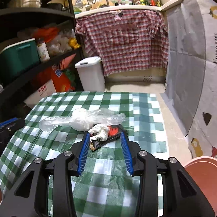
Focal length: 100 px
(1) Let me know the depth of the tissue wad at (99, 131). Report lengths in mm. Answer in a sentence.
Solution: The estimated depth of the tissue wad at (99, 131) from the camera is 203 mm.
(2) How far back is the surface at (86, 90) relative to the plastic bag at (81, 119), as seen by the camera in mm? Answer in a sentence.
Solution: Along the viewing axis, the surface at (86, 90) lies beyond the plastic bag at (81, 119) by 693 mm.
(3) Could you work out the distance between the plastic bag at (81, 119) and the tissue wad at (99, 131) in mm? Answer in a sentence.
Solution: The Euclidean distance from the plastic bag at (81, 119) to the tissue wad at (99, 131) measures 45 mm.
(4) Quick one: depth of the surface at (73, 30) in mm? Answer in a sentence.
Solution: Measured from the camera, the surface at (73, 30) is 709 mm away.
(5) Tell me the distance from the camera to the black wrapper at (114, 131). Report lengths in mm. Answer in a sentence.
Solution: The camera depth at the black wrapper at (114, 131) is 227 mm.
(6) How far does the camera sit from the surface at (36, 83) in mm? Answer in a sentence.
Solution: The surface at (36, 83) lies at roughly 488 mm from the camera.
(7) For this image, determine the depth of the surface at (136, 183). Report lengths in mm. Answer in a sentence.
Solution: The camera is separated from the surface at (136, 183) by 135 mm.
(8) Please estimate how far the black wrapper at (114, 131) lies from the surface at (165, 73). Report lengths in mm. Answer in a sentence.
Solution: Measured point to point, the black wrapper at (114, 131) and the surface at (165, 73) are 990 mm apart.
